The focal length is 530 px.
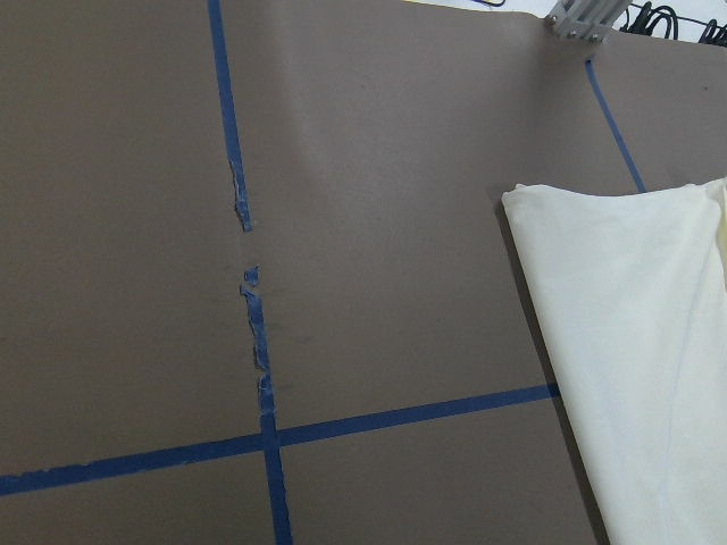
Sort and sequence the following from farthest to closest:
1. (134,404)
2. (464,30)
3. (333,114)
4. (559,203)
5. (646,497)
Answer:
(464,30)
(559,203)
(333,114)
(646,497)
(134,404)

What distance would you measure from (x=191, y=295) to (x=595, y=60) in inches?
20.33

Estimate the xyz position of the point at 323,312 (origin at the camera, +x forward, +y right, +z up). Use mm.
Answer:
(366, -28, -26)

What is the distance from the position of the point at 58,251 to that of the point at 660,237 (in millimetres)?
506

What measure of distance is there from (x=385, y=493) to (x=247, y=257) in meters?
0.180

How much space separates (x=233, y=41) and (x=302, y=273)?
0.217 metres

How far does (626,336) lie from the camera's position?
0.436 meters

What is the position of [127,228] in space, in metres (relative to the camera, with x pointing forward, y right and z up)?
(0.348, -0.155, 0.031)

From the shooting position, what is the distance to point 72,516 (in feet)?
0.900

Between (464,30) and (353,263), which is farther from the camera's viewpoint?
(464,30)

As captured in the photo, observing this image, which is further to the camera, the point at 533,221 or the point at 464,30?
the point at 464,30

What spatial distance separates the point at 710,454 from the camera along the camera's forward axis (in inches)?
16.19

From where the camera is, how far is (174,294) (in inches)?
13.36

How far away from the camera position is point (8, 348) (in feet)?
0.977

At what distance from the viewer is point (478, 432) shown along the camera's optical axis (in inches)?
14.30

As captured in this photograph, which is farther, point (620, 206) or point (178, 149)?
point (620, 206)

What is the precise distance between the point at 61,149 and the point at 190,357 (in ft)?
0.558

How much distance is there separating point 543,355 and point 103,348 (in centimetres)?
30.7

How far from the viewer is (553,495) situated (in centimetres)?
36.0

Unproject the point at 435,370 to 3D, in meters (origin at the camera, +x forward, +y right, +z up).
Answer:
(0.373, 0.050, -0.067)

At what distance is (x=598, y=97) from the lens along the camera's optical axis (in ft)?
1.858

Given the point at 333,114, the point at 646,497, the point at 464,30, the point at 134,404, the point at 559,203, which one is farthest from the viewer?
the point at 464,30

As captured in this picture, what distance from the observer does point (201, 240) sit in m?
0.361
